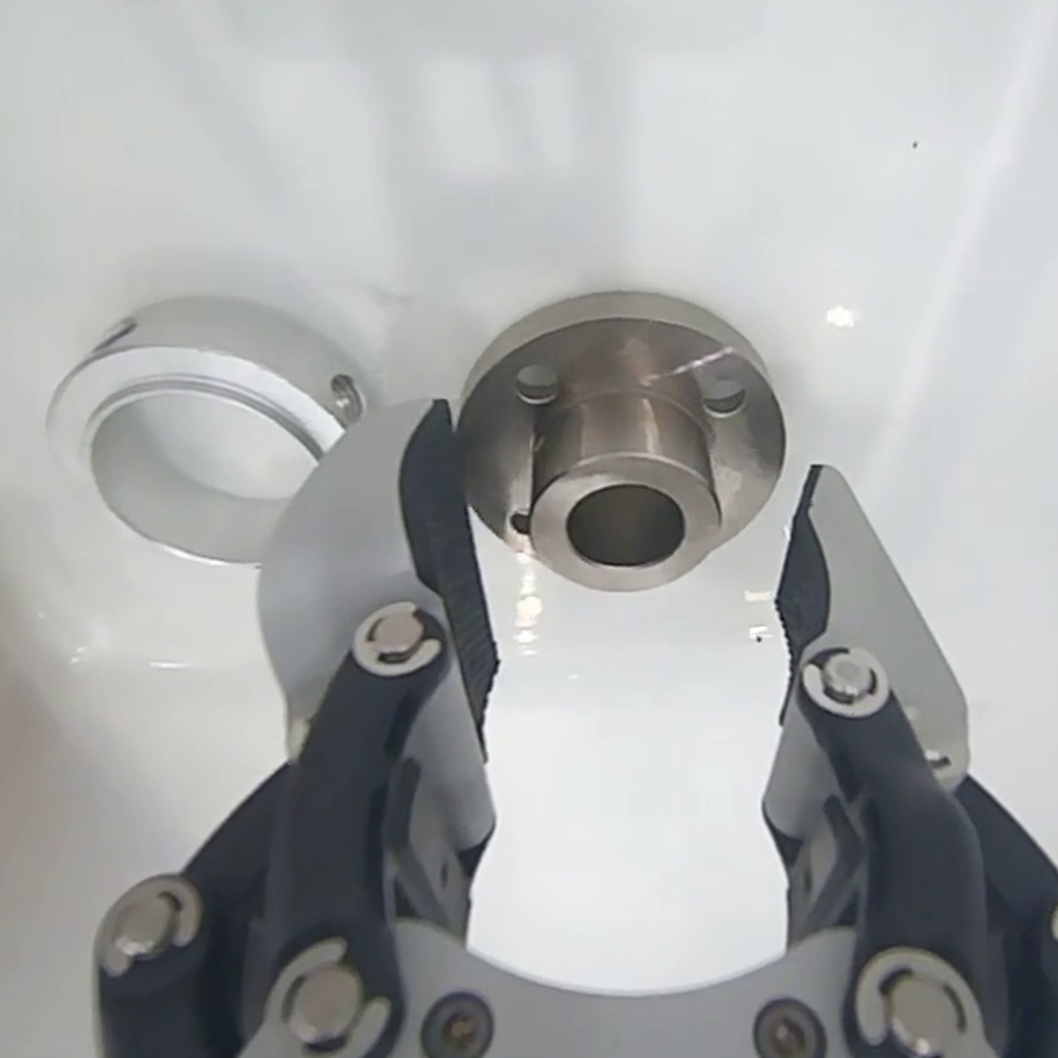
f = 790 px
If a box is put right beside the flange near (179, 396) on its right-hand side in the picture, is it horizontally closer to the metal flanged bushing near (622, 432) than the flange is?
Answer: yes
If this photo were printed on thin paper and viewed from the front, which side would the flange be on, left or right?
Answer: left
